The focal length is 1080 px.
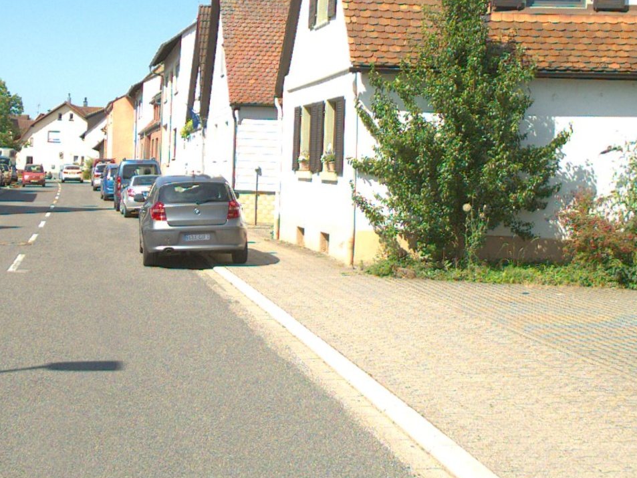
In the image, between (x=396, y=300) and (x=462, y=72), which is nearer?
(x=396, y=300)

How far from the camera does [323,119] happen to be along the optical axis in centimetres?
2032

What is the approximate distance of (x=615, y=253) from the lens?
1579 cm

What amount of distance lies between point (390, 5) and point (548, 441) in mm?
12969

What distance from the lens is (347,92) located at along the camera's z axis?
1890 centimetres

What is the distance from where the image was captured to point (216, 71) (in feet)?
117

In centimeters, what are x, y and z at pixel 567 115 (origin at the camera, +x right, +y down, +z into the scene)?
(398, -190, 1761)

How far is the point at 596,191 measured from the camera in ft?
54.7

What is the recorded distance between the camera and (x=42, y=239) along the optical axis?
73.4 ft

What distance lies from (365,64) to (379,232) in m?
2.61

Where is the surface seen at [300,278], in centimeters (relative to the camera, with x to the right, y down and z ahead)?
(-25, 52, 1520)

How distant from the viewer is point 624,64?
56.7ft

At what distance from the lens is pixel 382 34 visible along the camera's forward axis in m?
17.8

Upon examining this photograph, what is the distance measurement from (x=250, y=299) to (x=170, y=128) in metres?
42.7

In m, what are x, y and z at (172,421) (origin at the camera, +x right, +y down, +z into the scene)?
(-0.88, 1.05, 6.49)

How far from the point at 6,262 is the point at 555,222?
882 centimetres

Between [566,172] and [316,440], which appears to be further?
[566,172]

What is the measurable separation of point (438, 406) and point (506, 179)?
1026cm

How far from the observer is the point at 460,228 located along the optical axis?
17.0 m

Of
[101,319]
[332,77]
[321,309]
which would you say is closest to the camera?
[101,319]

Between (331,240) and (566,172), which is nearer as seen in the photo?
(566,172)

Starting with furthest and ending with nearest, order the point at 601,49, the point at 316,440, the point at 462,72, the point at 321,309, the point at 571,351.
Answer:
the point at 601,49 > the point at 462,72 > the point at 321,309 > the point at 571,351 > the point at 316,440

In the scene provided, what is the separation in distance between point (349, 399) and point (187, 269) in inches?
374
